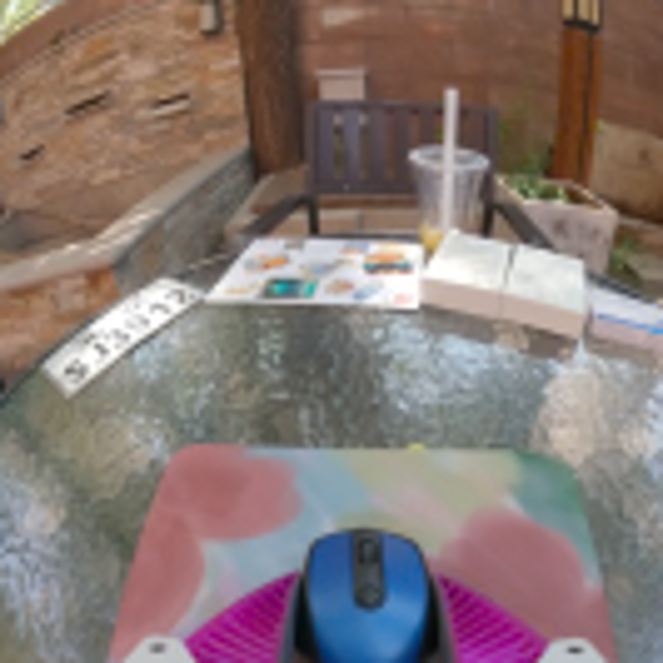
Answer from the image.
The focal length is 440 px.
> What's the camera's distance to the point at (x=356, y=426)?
about 27.6 centimetres
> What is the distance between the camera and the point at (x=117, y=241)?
about 147.4 centimetres
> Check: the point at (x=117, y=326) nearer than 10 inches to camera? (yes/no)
no
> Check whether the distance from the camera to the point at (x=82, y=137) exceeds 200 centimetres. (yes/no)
yes
